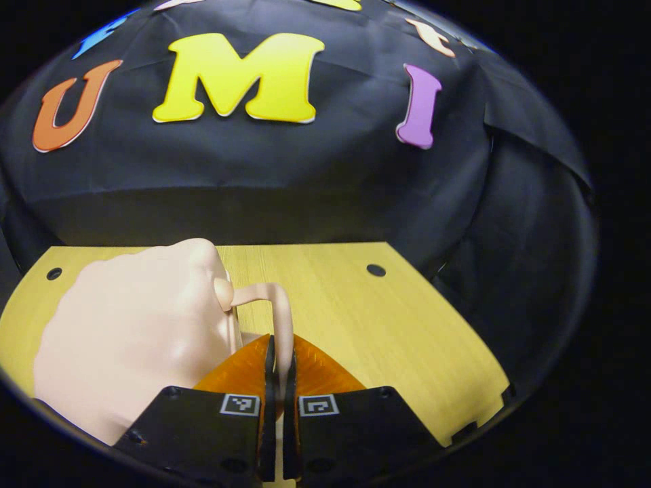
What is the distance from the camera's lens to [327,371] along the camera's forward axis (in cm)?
9.3

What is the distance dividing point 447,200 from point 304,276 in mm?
522

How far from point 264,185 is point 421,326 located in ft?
1.506

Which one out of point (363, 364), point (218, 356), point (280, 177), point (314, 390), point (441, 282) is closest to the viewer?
point (314, 390)

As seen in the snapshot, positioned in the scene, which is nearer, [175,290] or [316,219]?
[175,290]

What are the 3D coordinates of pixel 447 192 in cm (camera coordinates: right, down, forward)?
(38.7, -17.9, 57.7)

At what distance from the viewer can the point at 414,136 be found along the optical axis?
44.2cm

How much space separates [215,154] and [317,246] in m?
0.354

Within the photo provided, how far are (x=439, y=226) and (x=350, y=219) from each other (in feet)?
1.152

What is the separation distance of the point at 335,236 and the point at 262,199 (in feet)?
0.709

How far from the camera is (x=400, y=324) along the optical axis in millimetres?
385

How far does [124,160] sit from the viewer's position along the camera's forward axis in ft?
0.795

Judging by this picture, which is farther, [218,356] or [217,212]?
[217,212]

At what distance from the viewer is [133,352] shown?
73 millimetres

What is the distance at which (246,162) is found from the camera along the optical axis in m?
0.356

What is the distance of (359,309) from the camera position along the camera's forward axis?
405mm

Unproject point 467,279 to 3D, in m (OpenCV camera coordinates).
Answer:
(0.532, 0.141, 0.657)

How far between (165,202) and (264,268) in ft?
0.874

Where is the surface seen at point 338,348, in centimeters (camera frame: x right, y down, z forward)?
(2.7, 19.1, 31.0)

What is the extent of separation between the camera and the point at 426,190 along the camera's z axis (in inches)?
21.64

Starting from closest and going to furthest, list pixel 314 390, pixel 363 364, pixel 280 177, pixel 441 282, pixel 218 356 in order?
pixel 314 390
pixel 218 356
pixel 363 364
pixel 280 177
pixel 441 282

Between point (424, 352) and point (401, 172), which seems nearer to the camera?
point (424, 352)

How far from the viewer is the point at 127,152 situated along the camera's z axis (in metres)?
0.237
